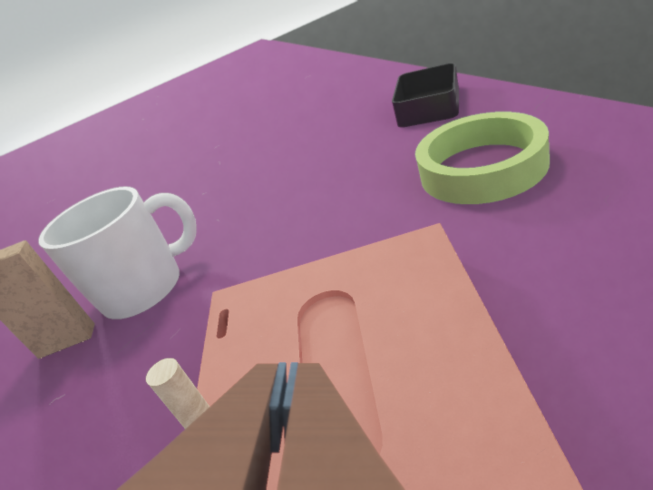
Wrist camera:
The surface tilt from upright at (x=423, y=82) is 0 deg.
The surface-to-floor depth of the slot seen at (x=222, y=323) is 10 millimetres.
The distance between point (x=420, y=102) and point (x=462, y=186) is 153 millimetres.
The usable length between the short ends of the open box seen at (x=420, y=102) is 76 millimetres.
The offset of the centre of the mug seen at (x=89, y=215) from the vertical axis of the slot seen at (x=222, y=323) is 138 millimetres.
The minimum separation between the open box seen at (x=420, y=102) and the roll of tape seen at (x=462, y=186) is 58 millimetres.
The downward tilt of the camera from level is 34 deg.
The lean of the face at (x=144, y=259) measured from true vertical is 2 deg.
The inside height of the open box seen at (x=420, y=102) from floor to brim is 25 millimetres.
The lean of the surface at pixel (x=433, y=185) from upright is 0 deg.
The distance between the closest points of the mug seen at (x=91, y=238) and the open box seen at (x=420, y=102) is 222 millimetres.
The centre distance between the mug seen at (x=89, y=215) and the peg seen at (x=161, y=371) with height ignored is 223 millimetres.
